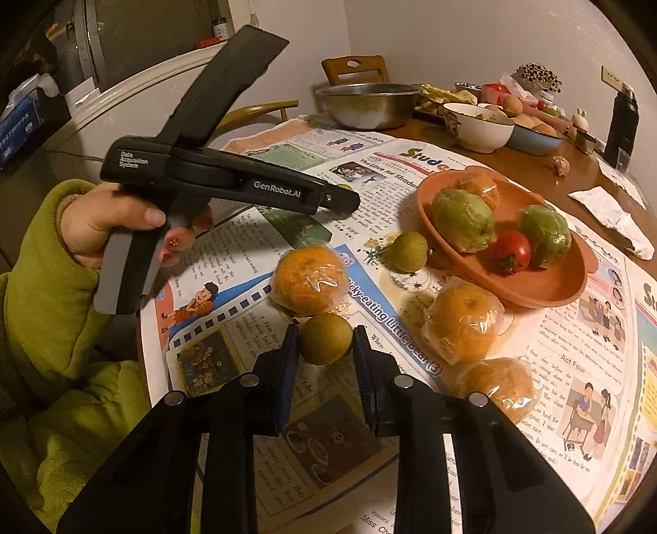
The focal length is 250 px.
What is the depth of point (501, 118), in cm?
27.2
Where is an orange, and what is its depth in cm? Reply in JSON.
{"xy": [311, 280], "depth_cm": 13.2}
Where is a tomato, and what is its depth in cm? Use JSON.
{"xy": [512, 249], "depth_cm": 13.2}
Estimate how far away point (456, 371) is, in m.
0.103
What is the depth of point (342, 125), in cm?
39.5
